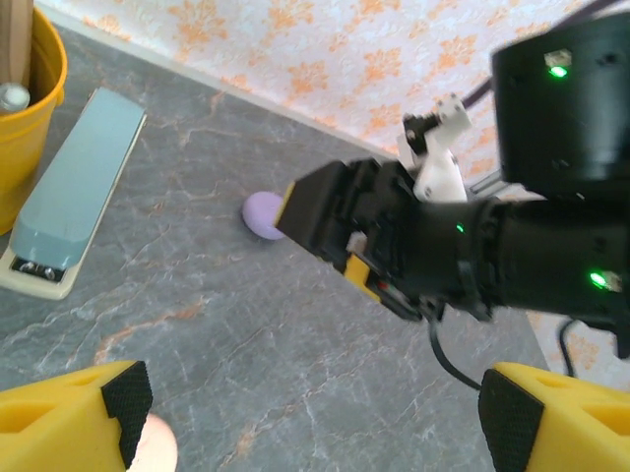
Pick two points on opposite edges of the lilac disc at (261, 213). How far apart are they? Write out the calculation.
True size ≈ 4.5 cm
Edge pixels: (261, 192), (263, 238)
Apparent size = sqrt((263 - 261)^2 + (238 - 192)^2) = 46 px
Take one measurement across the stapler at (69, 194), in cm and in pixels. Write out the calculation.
True size ≈ 14.4 cm
Edge pixels: (26, 293), (114, 92)
Apparent size = sqrt((114 - 26)^2 + (293 - 92)^2) = 219 px
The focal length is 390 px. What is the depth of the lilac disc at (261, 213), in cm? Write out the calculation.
Depth = focal length * true size / apparent size = 390 * 4.5 / 46 = 38.2 cm
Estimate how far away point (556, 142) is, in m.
0.15
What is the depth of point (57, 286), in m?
0.23
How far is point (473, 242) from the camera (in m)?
0.19
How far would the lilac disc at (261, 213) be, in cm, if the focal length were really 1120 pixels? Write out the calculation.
Depth = focal length * true size / apparent size = 1120 * 4.5 / 46 = 109.6 cm
